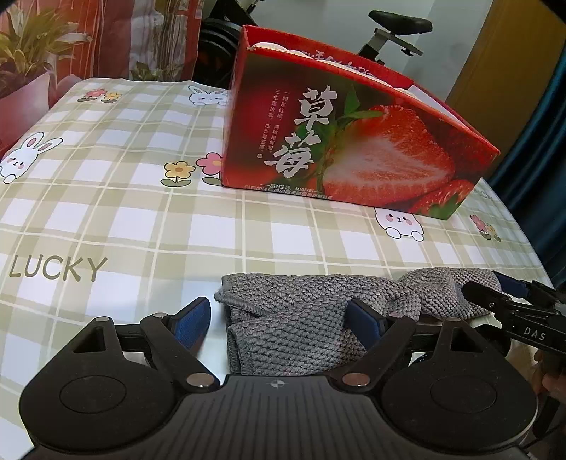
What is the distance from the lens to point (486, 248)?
0.309 metres

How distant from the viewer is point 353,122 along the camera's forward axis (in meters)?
0.198

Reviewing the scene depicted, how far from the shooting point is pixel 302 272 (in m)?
0.203

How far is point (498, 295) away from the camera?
0.171 metres

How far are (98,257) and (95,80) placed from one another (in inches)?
16.79

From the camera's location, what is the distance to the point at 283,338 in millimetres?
133

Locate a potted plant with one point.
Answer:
(28, 63)

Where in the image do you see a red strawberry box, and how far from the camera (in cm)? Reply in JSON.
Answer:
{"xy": [353, 141], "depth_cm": 21.3}

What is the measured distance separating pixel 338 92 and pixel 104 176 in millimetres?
222

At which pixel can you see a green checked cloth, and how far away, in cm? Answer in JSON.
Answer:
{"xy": [123, 212], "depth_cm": 19.2}

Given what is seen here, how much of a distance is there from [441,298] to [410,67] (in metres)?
1.269

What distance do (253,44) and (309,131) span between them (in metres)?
0.229

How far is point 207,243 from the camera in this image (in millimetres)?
197

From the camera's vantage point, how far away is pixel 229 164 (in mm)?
220

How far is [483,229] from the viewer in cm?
34.4

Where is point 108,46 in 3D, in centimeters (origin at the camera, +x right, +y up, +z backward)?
(-37.0, 42.1, -36.9)

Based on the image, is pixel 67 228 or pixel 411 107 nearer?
pixel 67 228

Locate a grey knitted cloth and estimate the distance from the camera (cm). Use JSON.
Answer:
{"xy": [311, 311], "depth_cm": 14.1}

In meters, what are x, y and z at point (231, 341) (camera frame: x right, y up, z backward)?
(-0.026, -0.058, -0.141)

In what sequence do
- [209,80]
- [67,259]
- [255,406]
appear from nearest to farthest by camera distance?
1. [255,406]
2. [67,259]
3. [209,80]

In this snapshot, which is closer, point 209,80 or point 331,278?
point 331,278
